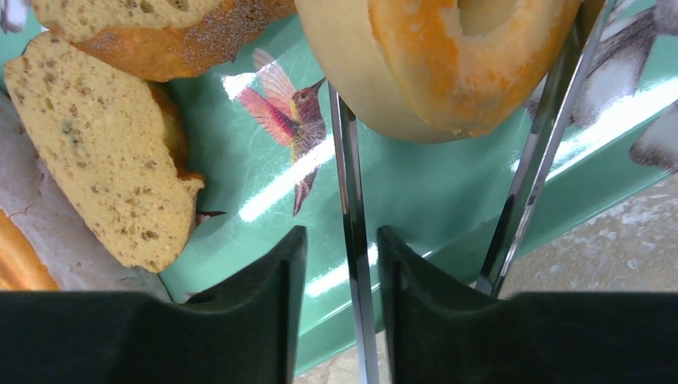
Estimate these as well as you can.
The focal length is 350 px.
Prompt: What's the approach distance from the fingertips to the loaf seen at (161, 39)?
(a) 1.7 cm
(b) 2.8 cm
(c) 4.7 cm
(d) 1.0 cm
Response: b

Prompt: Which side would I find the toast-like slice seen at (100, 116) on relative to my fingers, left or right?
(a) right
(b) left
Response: b

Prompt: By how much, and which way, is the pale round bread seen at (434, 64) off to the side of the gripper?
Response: 2.0 cm right

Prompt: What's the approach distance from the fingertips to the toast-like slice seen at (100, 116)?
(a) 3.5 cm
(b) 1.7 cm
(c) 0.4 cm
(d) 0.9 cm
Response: a

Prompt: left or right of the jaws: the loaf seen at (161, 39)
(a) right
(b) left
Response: b

